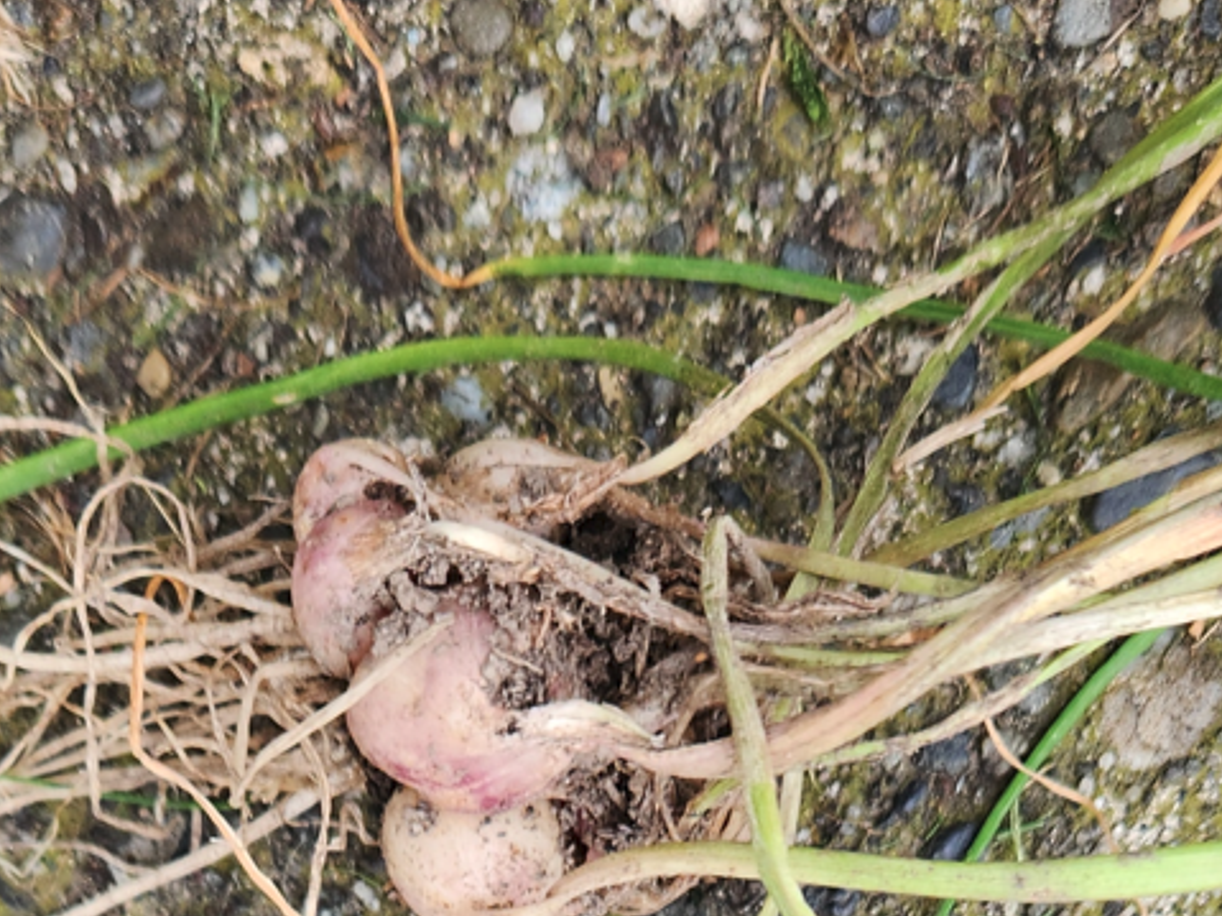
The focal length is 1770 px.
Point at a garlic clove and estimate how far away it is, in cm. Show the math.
Location: (463, 725)
Opposite edges: (368, 669), (559, 784)
Apparent size = √((559 - 368)² + (784 - 669)²) = 223 px
Physical size ≈ 2.0 cm
Distance from the camera = focal length × physical size / apparent size = 1770 × 2.0 / 223 = 15.9 cm
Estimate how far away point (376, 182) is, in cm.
17.4
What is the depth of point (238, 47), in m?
0.172
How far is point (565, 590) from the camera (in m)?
0.156
